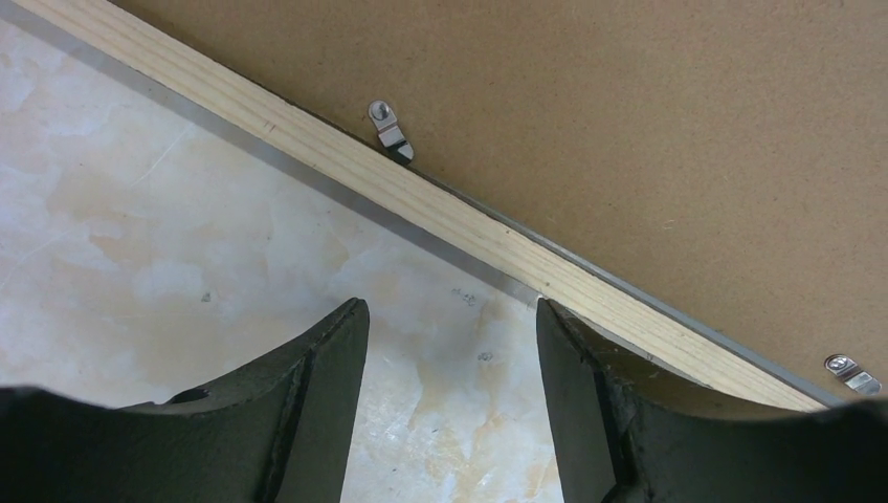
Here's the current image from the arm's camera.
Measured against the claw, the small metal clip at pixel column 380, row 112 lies left.
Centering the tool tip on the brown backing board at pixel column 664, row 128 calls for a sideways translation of 8 centimetres right.
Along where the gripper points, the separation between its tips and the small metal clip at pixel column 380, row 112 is 6 centimetres.
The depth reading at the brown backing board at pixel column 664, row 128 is 17 centimetres.
